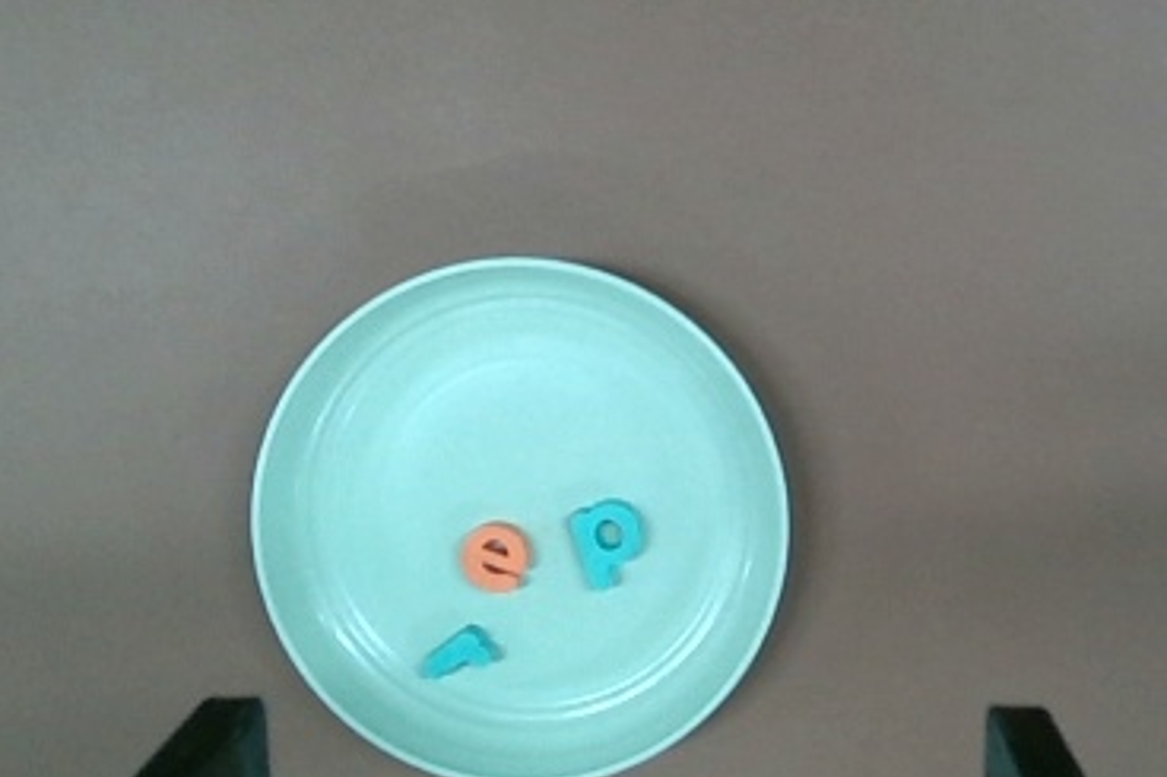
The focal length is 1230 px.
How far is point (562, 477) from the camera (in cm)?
47.1
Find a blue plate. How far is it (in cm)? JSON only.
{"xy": [531, 394], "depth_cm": 46.9}
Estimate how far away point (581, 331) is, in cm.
46.3
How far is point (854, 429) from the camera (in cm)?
47.3
